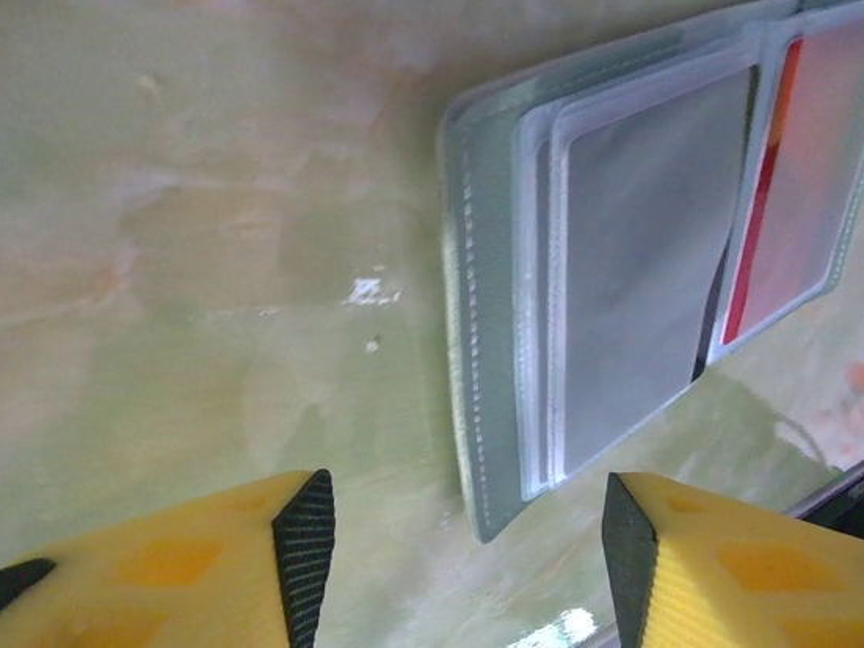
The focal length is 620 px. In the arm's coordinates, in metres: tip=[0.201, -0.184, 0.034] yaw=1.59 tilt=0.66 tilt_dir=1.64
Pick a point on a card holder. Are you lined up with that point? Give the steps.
Card holder: at (648, 242)
Going straight down, the gripper lands at: (384, 383)
Error right in the image ≈ 0.066 m
Error up in the image ≈ 0.013 m
Image right, in the arm's axes = (cos(yaw), sin(yaw)) = (cos(1.59), sin(1.59)) = (-0.019, 1.000)
Image up, in the arm's axes = (-sin(yaw), cos(yaw)) = (-1.000, -0.019)
Move = error right × image right + error up × image up = 0.066 × (-0.019, 1.000) + 0.013 × (-1.000, -0.019) = (-0.014, 0.066) m
Goal = tip + move = (0.201, -0.184) + (-0.014, 0.066) = (0.187, -0.118) m
Length of the move = √((-0.014)² + 0.066²) = 0.067 m
Lined up (within 0.02 m)? 0.067 ≥ 0.02, so no
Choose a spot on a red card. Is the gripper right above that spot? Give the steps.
Red card: at (813, 162)
Going straight down, the gripper lands at: (384, 383)
Error right in the image ≈ 0.140 m
Error up in the image ≈ 0.017 m
Image right, in the arm's axes = (cos(yaw), sin(yaw)) = (cos(1.59), sin(1.59)) = (-0.019, 1.000)
Image up, in the arm's axes = (-sin(yaw), cos(yaw)) = (-1.000, -0.019)
Move = error right × image right + error up × image up = 0.140 × (-0.019, 1.000) + 0.017 × (-1.000, -0.019) = (-0.020, 0.140) m
Goal = tip + move = (0.201, -0.184) + (-0.020, 0.140) = (0.181, -0.044) m
Length of the move = √((-0.020)² + 0.140²) = 0.141 m
Lined up (within 0.02 m)? 0.141 ≥ 0.02, so no
